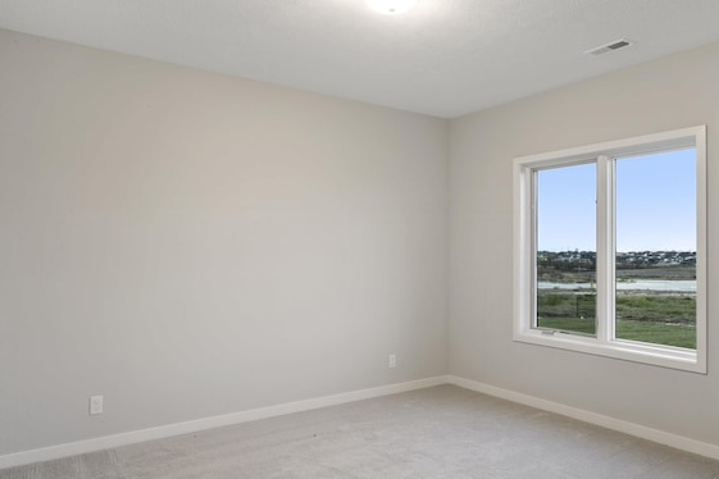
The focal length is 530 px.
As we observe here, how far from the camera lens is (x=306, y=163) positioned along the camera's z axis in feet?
14.8

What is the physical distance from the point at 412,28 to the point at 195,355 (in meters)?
2.74

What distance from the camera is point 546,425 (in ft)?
13.0

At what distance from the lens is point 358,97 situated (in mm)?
4730

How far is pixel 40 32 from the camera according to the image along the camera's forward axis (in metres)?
3.32

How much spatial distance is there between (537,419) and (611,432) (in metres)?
0.54

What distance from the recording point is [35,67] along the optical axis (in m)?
3.37

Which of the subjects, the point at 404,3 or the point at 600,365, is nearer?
the point at 404,3

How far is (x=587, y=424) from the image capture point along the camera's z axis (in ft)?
13.1

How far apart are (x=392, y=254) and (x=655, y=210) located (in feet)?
7.37

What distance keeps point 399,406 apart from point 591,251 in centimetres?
207

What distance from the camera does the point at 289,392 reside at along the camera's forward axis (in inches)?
172

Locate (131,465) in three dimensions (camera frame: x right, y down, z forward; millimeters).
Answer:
(-1388, 1378, 3256)

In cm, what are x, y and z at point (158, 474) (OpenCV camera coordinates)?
(-118, 138, 313)

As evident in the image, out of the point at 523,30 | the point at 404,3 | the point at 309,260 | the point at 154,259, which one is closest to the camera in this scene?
the point at 404,3

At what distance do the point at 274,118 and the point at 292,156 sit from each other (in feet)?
1.13

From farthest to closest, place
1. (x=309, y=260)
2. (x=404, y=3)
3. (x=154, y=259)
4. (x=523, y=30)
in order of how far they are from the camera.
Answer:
(x=309, y=260) → (x=154, y=259) → (x=523, y=30) → (x=404, y=3)

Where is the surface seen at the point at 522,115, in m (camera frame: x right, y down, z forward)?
(1.46, -1.11, 4.65)

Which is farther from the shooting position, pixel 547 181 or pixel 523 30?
pixel 547 181

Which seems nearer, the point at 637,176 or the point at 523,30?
the point at 523,30

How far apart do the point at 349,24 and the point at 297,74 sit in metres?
1.02

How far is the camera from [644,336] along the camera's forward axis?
3921mm

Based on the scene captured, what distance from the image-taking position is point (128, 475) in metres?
3.11
